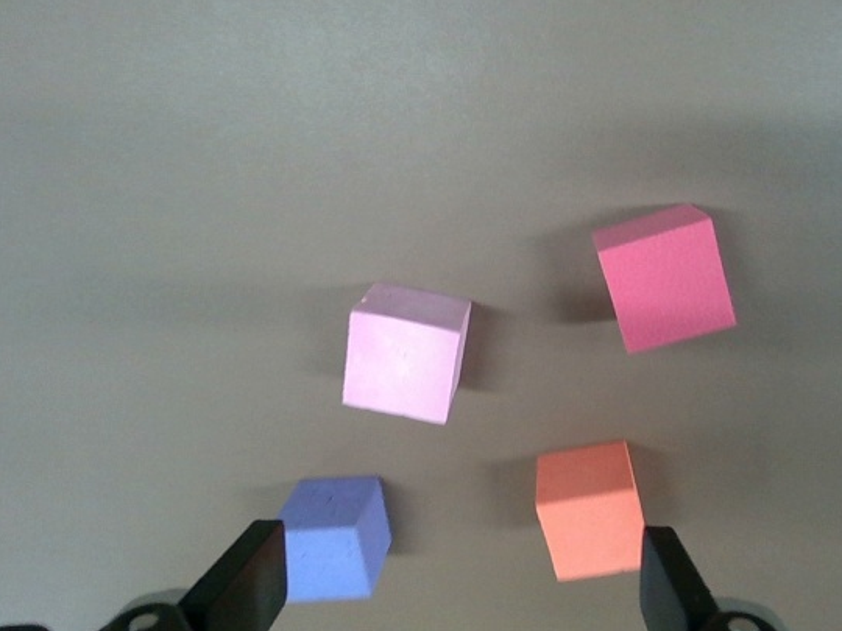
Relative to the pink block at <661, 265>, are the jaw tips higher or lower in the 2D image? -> lower
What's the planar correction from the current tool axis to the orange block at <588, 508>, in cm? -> 6.3 centimeters right; 6.6 centimeters down
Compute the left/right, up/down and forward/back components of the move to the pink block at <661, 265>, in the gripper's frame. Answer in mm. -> 92 millimeters right; 81 millimeters up; 155 millimeters forward
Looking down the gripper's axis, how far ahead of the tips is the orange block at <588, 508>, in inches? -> ~7.9 inches
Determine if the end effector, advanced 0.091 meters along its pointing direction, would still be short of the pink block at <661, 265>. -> yes
